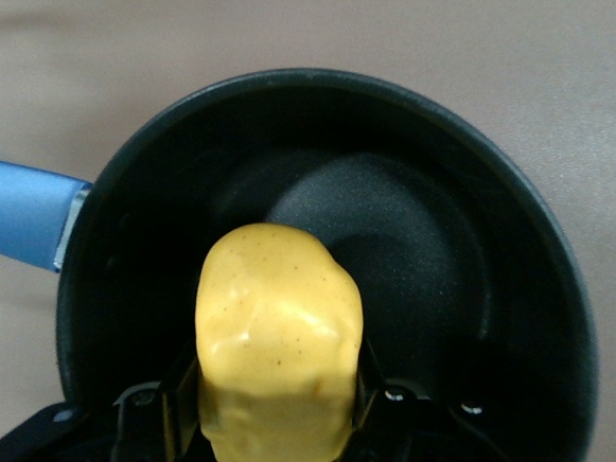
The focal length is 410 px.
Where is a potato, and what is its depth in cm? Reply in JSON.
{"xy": [279, 340], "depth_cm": 12.0}
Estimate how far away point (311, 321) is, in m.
0.12
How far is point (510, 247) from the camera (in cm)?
15.3
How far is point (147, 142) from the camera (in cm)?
13.4
